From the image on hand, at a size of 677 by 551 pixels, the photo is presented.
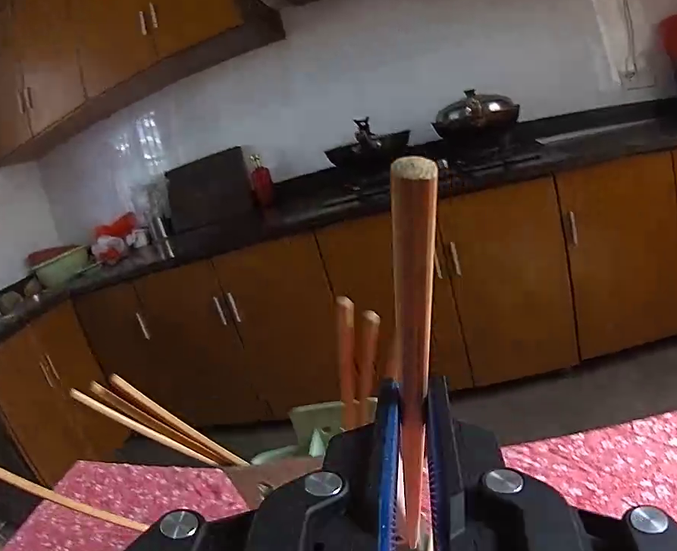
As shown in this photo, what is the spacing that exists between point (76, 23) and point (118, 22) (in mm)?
266

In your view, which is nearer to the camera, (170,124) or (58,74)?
(58,74)

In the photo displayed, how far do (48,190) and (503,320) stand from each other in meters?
2.511

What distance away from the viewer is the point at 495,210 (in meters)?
1.351

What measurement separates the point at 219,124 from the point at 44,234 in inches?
50.20

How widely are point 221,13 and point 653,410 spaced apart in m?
1.997

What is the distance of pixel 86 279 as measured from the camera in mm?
1852

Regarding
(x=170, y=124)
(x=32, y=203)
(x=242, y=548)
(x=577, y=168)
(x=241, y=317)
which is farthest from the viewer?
(x=32, y=203)

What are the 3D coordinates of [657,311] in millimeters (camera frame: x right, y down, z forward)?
(1092, 128, 1343)

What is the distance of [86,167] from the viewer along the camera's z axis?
2.246m

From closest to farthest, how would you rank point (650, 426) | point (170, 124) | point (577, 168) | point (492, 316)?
point (650, 426) < point (577, 168) < point (492, 316) < point (170, 124)

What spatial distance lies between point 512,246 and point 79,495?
130.1cm

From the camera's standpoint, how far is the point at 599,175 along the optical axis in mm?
1247

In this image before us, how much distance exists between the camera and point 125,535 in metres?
0.472

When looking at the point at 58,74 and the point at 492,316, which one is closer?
the point at 492,316

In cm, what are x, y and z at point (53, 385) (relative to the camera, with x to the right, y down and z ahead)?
(-115.5, 42.7, 158.4)

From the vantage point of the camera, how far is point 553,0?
155.7cm

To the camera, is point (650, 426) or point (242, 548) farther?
point (650, 426)

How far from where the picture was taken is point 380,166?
1.602 meters

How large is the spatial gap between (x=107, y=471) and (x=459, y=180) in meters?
1.196

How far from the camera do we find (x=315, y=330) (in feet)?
5.224

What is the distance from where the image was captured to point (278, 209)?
1.808 meters

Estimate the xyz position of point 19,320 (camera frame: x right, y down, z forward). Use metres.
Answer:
(-1.260, 0.171, 1.514)
